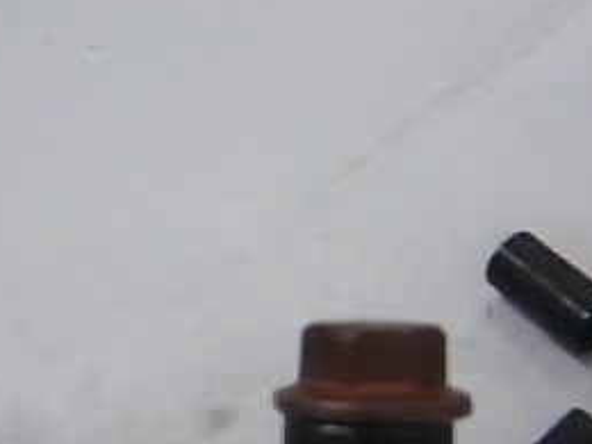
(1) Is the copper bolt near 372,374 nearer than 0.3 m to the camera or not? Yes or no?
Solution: Yes
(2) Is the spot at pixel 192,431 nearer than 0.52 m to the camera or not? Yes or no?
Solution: Yes
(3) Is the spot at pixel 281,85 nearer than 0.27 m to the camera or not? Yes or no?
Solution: No
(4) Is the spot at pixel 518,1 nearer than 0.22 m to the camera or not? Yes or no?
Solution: No
